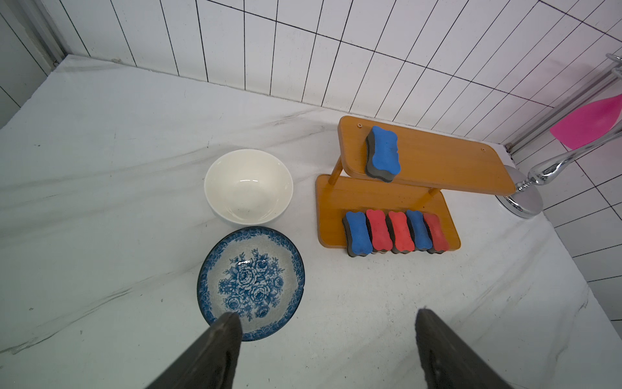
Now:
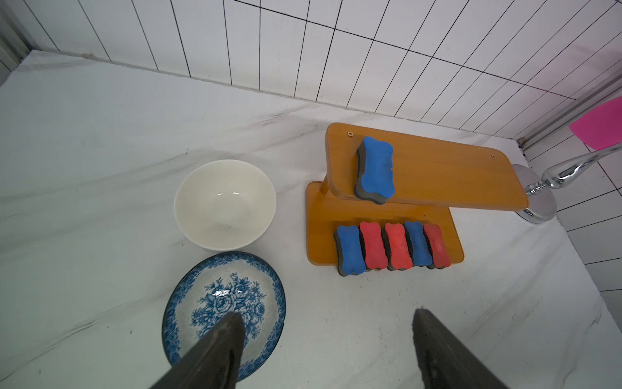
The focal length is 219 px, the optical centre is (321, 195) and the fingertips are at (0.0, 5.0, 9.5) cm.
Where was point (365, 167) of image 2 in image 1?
[375, 149]
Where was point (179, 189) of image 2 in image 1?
[208, 172]
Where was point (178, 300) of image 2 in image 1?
[210, 267]
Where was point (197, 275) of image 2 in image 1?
[225, 246]
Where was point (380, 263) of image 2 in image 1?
[386, 245]
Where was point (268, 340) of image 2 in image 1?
[289, 305]
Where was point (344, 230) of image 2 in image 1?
[352, 215]
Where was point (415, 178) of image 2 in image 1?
[416, 163]
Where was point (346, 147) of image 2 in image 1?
[356, 136]
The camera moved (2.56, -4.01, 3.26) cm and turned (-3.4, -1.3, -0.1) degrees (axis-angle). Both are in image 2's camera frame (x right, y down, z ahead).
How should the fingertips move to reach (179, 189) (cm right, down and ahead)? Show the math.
Match in image 1: (208, 172)
Lens distortion: small
Without the rotation = (208, 172) rotated by (3.4, 1.3, 0.1) degrees = (213, 159)
Parallax in x = 213 − 179 = 34 px
Pixels from centre = 213 − 321 = -108 px
Depth = (focal length × move right − pixels from centre × move ahead) / parallax = (219 × 2.56 − (-108) × 3.26) / 34 = (560.64 − (-352.08)) / 34 = 912.72 / 34 = 26.8 cm
Right of the camera ≈ -17.5 cm
Down from the camera ≈ -0.7 cm
Offset = (right, down, depth) − fingertips = (-17.5, -0.7, 26.8) − (0.0, 5.0, 9.5) = (-17.5, -5.7, 17.3) cm
Between the fingers? no
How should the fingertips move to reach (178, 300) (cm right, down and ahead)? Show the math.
Match in image 1: (210, 267)
Lens distortion: small
Without the rotation = (210, 267) rotated by (3.4, 1.3, 0.1) degrees = (218, 252)
Parallax in y = 252 − 300 = -48 px
Pixels from centre = 252 − 195 = 57 px
Depth = (focal length × move down − pixels from centre × move ahead) / parallax = (219 × (-4.01) − 57 × 3.26) / (-48) = (-878.19 − 185.82) / (-48) = -1064.01 / (-48) = 22.2 cm
Right of the camera ≈ -14.6 cm
Down from the camera ≈ 10.0 cm
Offset = (right, down, depth) − fingertips = (-14.6, 10.0, 22.2) − (0.0, 5.0, 9.5) = (-14.6, 5.0, 12.7) cm
Between the fingers? no
